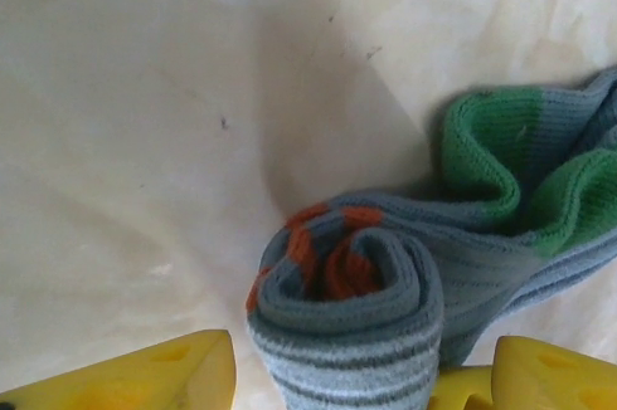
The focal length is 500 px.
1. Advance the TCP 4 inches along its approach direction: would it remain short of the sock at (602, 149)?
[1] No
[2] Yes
[1]
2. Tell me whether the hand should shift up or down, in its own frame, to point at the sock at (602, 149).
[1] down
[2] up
[2]
